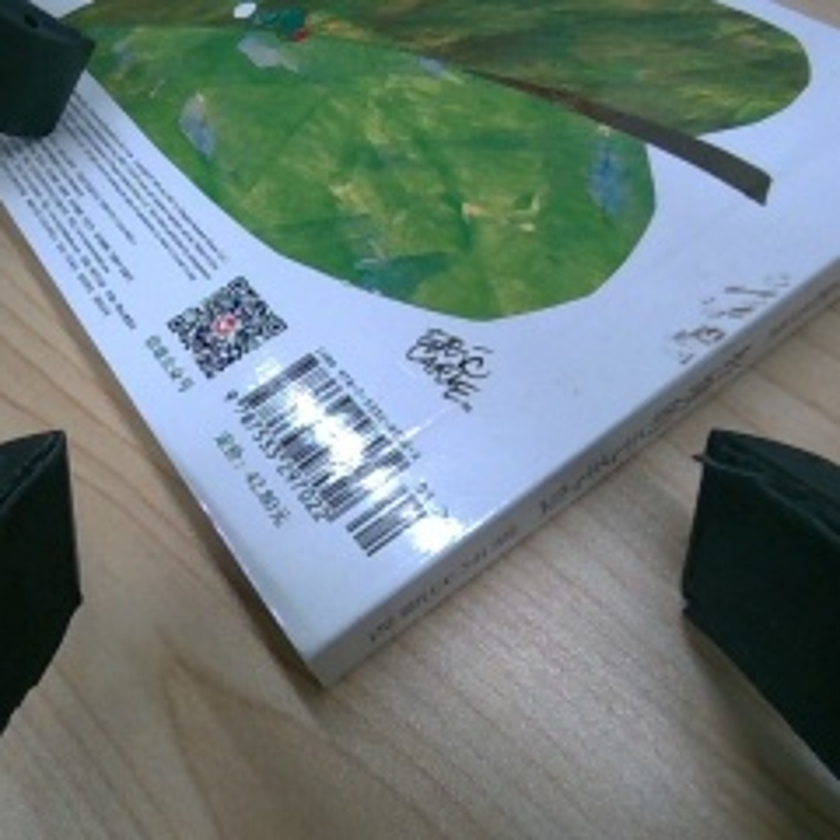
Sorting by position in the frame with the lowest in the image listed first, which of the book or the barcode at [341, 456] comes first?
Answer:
the barcode
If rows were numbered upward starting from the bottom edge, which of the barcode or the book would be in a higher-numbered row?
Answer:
the book
